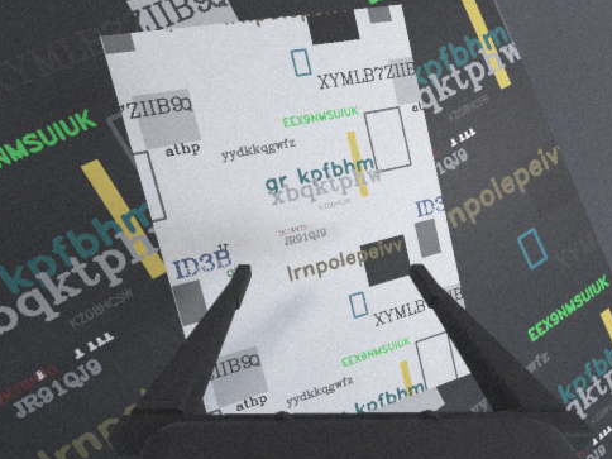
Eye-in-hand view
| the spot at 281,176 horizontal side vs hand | Left. |
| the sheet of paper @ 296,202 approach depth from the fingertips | 6 centimetres. |
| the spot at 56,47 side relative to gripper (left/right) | Left. |
